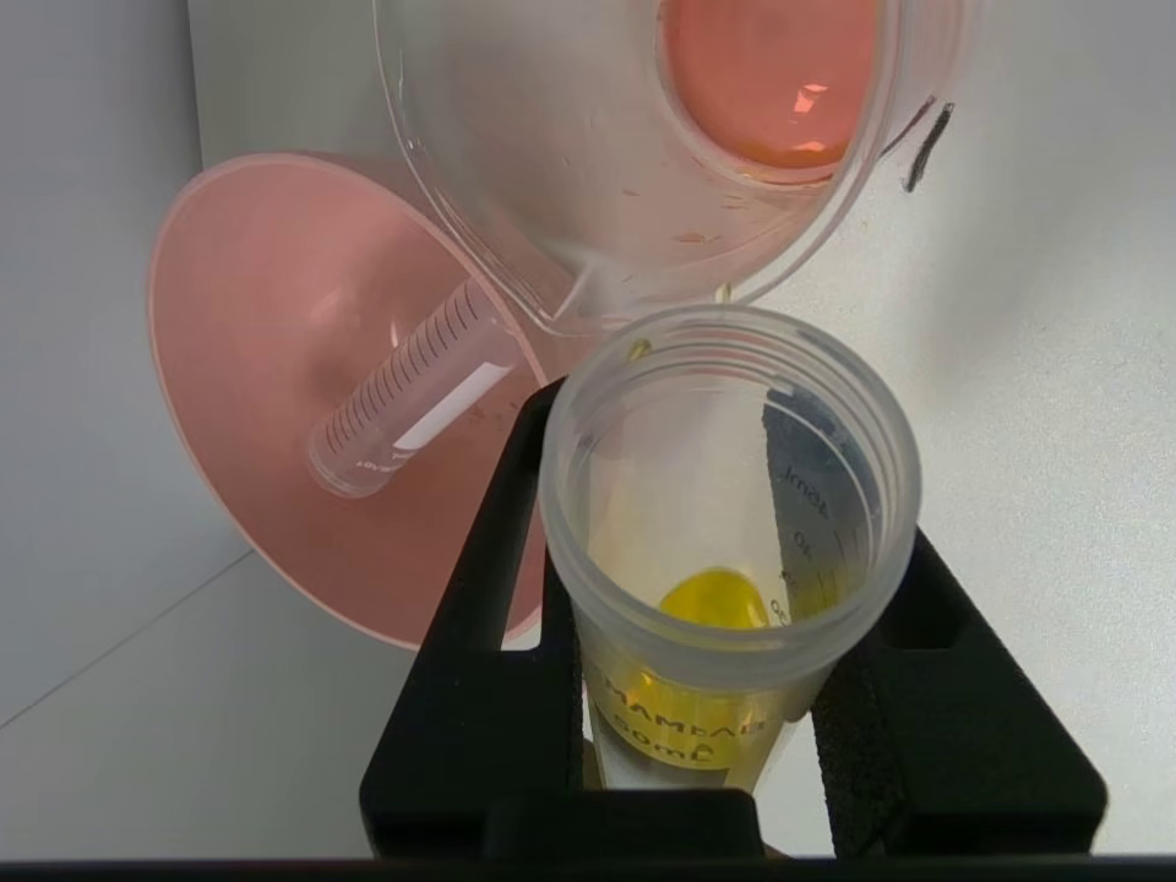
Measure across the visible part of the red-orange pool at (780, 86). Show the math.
Real span ≈ 5.0 cm
Edges: (673, 86), (869, 86)
Apparent span = 869 − 673 = 196 px
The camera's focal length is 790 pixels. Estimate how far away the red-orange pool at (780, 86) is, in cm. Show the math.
Distance from the camera = focal length × real span ÷ apparent span = 790 × 5.0 ÷ 196 = 20.2 cm
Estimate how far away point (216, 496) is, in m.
0.261
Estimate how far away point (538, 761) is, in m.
0.068
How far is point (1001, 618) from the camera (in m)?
0.242
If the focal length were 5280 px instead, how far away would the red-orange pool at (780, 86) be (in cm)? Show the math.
Distance from the camera = focal length × real span ÷ apparent span = 5280 × 5.0 ÷ 196 = 134.7 cm
